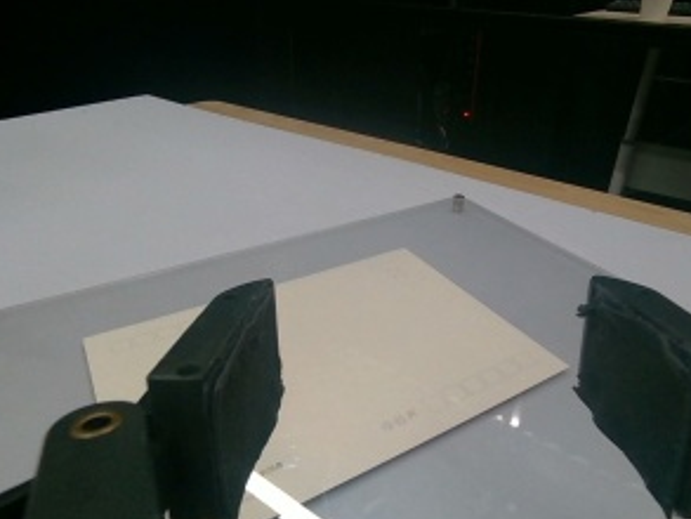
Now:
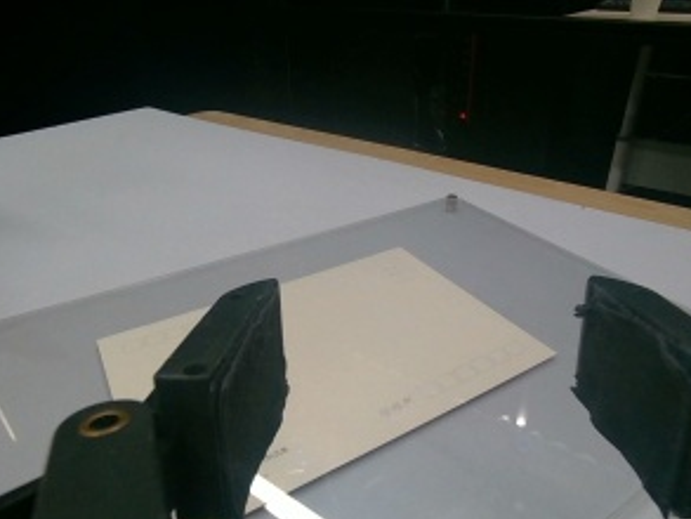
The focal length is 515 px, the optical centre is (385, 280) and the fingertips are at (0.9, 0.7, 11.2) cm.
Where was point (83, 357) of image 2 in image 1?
[68, 355]
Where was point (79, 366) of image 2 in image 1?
[62, 365]
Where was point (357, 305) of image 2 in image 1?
[358, 308]
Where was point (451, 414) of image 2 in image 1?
[459, 429]
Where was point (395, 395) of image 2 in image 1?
[398, 403]
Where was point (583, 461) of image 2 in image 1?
[603, 477]
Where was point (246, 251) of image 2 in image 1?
[241, 248]
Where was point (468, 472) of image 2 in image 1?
[479, 492]
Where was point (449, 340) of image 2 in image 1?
[456, 349]
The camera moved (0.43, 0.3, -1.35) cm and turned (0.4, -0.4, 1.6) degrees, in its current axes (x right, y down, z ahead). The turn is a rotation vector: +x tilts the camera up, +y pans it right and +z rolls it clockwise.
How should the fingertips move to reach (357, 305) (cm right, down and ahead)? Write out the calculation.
Same point in image 1: (358, 308)
Lens distortion: small
Corrected for the turn = (358, 308) rotated by (-0.4, 0.4, -1.6) degrees = (362, 312)
Disparity in y = 312 - 305 = 7 px, too small to triangulate
Depth ≈ 28.5 cm
Right of the camera = (x - centre x) × depth / focal length = (357 - 385) × 28.5 / 515 = -1.5 cm
Down from the camera = (y - centre y) × depth / focal length = (305 - 280) × 28.5 / 515 = 1.4 cm
From the fingertips = (right, down, depth) - fingertips = (-1.5, 1.4, 28.5) - (0.9, 0.7, 11.2) = (-2.4, 0.7, 17.3) cm
Between the fingers? no
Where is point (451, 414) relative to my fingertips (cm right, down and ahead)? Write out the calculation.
Same point in image 1: (459, 429)
Lens distortion: small
Corrected for the turn = (459, 429) rotated by (-0.4, 0.4, -1.6) degrees = (467, 431)
Disparity in y = 431 - 414 = 17 px
Pixels from centre = 431 - 280 = 151 px
Depth = (focal length × move down - pixels from centre × move ahead) / disparity = (515 × 0.3 - 151 × (-1.35)) / 17 = (154.5 - (-203.85)) / 17 = 358.35 / 17 = 21.1 cm
Right of the camera = (x - centre x) × depth / focal length = (451 - 385) × 21.1 / 515 = 2.7 cm
Down from the camera = (y - centre y) × depth / focal length = (414 - 280) × 21.1 / 515 = 5.5 cm
From the fingertips = (right, down, depth) - fingertips = (2.7, 5.5, 21.1) - (0.9, 0.7, 11.2) = (1.8, 4.8, 9.9) cm
Between the fingers? no
